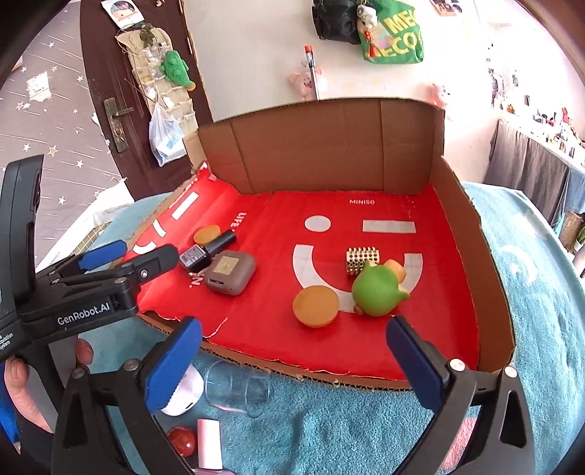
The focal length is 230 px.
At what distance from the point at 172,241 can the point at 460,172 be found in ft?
5.158

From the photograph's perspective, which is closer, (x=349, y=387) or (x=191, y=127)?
(x=349, y=387)

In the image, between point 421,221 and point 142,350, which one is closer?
point 142,350

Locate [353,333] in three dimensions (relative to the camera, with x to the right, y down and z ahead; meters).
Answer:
(0.048, 0.064, 0.168)

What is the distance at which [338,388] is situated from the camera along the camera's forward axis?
141mm

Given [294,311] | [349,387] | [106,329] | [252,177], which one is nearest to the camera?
[349,387]

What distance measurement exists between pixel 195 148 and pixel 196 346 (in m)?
0.324

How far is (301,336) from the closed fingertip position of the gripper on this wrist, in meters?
0.055

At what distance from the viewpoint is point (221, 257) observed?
0.761 feet

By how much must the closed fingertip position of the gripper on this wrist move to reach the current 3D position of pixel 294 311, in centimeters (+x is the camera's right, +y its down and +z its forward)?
(0.0, 1.0, 4.6)

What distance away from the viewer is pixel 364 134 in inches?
9.73

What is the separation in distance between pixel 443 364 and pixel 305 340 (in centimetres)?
12.2

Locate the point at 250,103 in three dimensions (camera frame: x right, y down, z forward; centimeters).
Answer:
(-25.9, -91.7, 112.6)

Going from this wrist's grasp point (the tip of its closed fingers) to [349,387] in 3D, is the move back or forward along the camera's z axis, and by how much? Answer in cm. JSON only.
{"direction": "back", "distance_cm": 2.4}

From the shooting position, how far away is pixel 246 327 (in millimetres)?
189

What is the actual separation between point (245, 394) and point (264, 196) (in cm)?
28.5

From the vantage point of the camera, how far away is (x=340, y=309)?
0.610 feet

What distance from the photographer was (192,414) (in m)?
0.136

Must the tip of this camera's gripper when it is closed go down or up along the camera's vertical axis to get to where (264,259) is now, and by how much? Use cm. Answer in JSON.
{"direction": "up", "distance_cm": 3.0}

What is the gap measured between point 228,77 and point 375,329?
1482 millimetres

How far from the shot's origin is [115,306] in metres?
0.093

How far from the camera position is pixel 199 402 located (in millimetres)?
143

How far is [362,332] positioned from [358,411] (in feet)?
0.210

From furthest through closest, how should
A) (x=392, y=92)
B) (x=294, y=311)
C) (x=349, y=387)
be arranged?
(x=392, y=92) > (x=294, y=311) > (x=349, y=387)

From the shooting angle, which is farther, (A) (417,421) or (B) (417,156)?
(B) (417,156)

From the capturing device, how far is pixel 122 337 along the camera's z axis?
200 millimetres

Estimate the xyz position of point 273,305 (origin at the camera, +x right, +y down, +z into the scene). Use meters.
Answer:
(-0.018, 0.047, 0.201)
